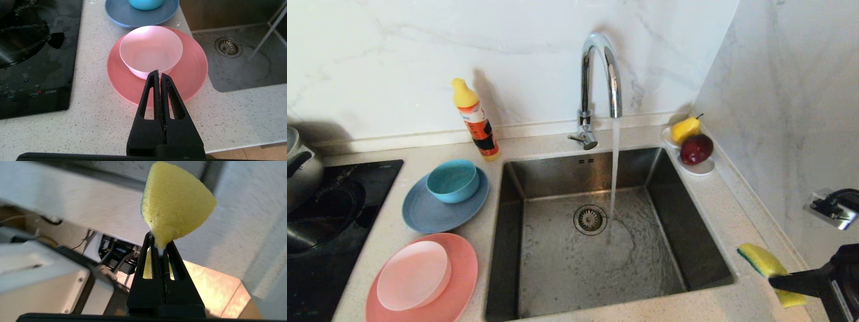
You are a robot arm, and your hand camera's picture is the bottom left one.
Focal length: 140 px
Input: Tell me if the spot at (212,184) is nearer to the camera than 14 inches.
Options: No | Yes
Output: Yes
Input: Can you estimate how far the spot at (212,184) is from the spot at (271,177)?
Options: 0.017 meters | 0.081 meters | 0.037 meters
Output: 0.081 meters
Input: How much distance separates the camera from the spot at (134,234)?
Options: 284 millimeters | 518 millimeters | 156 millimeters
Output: 284 millimeters
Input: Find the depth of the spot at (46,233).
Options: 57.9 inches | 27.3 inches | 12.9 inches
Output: 57.9 inches
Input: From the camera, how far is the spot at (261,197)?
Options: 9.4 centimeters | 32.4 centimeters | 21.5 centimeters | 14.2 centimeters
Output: 21.5 centimeters
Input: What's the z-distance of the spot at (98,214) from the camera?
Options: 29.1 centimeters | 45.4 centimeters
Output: 29.1 centimeters
